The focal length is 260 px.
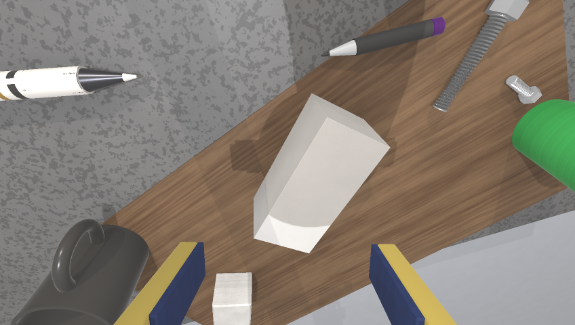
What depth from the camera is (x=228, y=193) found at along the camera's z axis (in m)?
0.242

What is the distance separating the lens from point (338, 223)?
0.913ft

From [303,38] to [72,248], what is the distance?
22.0cm

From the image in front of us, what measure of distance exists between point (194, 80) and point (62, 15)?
0.274 feet

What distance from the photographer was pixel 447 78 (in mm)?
208

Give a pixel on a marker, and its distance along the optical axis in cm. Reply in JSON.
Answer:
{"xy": [390, 38], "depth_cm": 17.7}

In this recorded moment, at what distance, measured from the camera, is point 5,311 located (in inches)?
11.66

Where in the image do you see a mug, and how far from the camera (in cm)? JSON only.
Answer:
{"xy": [93, 279], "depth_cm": 20.2}

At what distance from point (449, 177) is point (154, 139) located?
0.904 ft

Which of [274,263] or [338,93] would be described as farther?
[274,263]

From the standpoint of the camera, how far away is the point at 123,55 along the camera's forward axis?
17.7 centimetres

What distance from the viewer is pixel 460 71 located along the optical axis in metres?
0.194

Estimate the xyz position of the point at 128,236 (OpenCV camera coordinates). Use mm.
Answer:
(-149, 70, 246)

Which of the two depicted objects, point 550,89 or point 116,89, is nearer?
point 116,89

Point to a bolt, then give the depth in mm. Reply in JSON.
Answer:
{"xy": [481, 44], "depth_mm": 185}

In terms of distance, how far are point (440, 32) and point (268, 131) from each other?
0.140 meters

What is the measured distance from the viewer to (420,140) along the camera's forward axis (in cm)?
23.5

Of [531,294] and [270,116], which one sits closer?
[270,116]

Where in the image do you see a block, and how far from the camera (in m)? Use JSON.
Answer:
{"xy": [314, 175], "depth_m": 0.180}

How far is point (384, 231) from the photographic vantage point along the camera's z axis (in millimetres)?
292

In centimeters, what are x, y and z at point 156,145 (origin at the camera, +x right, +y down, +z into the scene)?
(-10.6, -1.3, 21.3)
